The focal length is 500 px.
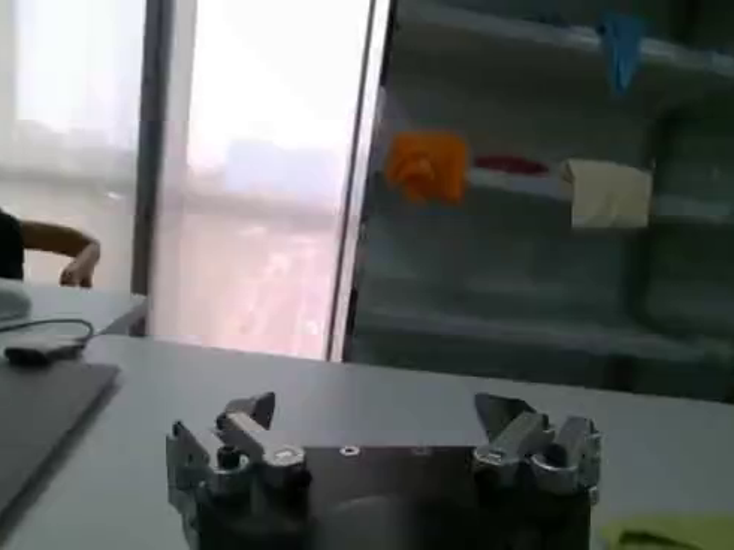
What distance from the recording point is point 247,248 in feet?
5.708

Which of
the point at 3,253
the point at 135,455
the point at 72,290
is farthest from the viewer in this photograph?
the point at 3,253

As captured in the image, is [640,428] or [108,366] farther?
[640,428]

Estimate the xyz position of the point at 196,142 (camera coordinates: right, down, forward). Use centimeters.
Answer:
(-58.8, -45.4, 167.5)

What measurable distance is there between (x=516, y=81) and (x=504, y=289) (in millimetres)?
636

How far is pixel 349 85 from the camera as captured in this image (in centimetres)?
164.7

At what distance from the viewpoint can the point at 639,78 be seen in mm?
1337

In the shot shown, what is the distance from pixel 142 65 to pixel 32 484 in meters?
1.637

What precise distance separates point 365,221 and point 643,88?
951 millimetres

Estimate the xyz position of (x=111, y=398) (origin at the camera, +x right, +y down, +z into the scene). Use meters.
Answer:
(-0.242, 0.117, 0.453)

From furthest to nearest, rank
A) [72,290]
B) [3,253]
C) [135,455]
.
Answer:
[3,253] → [72,290] → [135,455]

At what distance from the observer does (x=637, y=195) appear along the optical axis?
1206 millimetres

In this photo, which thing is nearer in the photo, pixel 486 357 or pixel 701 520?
pixel 701 520

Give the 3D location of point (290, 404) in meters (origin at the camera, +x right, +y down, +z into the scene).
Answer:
(-0.079, 0.133, 0.502)

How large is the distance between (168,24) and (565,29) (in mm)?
1231

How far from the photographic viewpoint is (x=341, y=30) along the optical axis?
162.2cm

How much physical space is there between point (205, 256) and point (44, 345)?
1.294 meters

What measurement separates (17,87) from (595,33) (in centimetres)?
177.9

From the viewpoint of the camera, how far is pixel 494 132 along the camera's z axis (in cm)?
154.2

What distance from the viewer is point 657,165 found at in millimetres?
1582

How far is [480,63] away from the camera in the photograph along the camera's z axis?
1382 mm

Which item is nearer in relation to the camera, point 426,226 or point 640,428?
point 640,428

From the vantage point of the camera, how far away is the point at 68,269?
1216 mm
